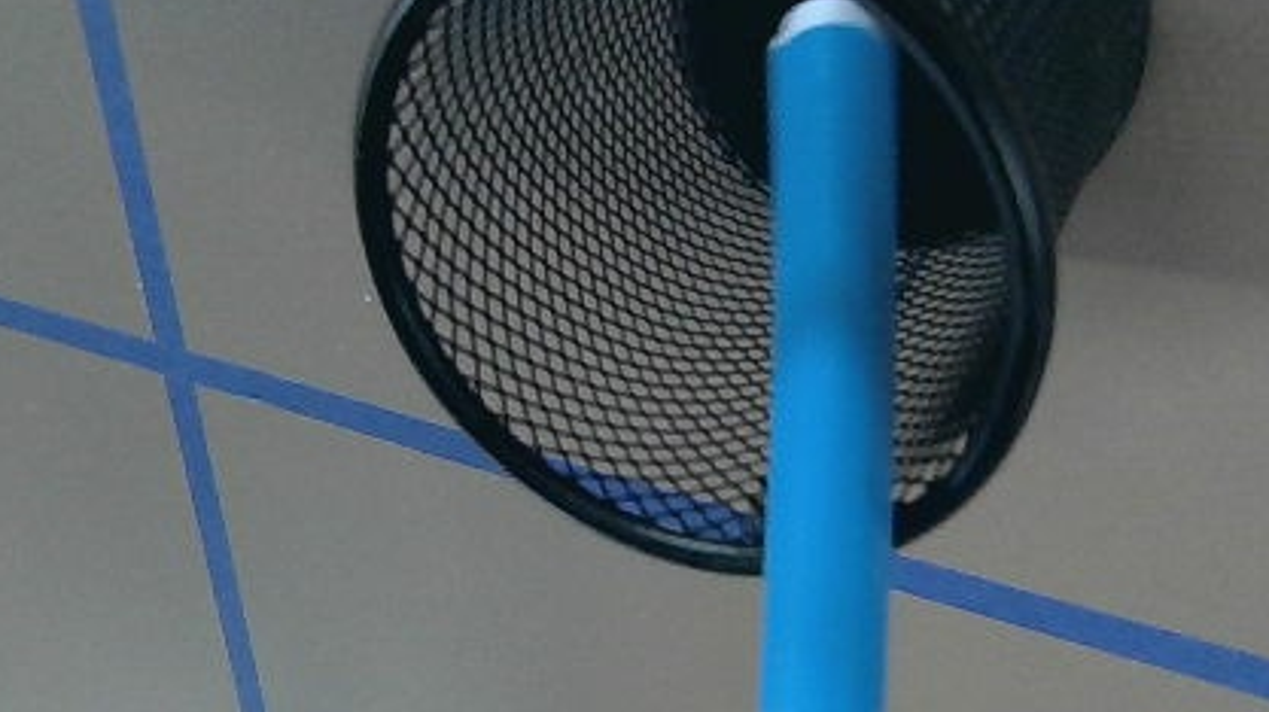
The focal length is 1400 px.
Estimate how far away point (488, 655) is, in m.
0.39
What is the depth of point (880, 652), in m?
0.14
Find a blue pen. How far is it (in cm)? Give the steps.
Location: (832, 59)
Edges: (768, 513), (890, 518)
Apparent size = sqrt((890 - 768)^2 + (518 - 513)^2) = 122 px
Physical size ≈ 1.3 cm
Depth = focal length * physical size / apparent size = 1400 * 1.3 / 122 = 14.9 cm
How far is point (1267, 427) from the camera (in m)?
0.25
